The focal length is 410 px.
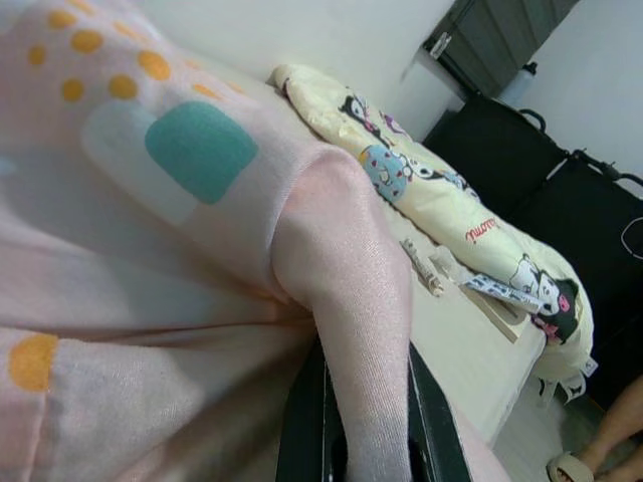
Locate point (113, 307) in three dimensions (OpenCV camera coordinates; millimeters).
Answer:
(-48, 16, 91)

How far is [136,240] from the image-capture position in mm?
98

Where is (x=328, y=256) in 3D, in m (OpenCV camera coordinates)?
(0.001, 0.003, 0.077)

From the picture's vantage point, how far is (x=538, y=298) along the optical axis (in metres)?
0.960

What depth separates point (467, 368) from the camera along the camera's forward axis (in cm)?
61.3

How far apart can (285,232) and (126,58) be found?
6.2 centimetres

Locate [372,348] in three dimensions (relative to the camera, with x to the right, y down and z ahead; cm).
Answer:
(0.8, 1.9, 7.0)

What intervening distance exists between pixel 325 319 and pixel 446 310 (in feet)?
2.277

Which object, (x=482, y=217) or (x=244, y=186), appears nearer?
(x=244, y=186)

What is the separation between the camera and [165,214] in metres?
0.092

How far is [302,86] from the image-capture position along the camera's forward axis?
3.454ft

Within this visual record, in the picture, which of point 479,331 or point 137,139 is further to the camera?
point 479,331

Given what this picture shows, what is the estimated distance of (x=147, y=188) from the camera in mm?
92

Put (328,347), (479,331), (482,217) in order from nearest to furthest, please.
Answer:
1. (328,347)
2. (479,331)
3. (482,217)

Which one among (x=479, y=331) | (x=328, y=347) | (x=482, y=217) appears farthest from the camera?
(x=482, y=217)

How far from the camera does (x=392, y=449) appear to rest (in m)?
0.063

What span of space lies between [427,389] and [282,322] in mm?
37

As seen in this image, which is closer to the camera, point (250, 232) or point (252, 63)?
point (250, 232)

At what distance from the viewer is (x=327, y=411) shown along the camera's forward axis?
0.230ft

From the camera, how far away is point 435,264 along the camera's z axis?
0.866 meters

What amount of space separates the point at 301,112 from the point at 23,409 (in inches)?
40.03

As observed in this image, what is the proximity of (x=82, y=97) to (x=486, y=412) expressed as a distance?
60.1 cm

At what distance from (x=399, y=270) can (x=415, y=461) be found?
0.035m
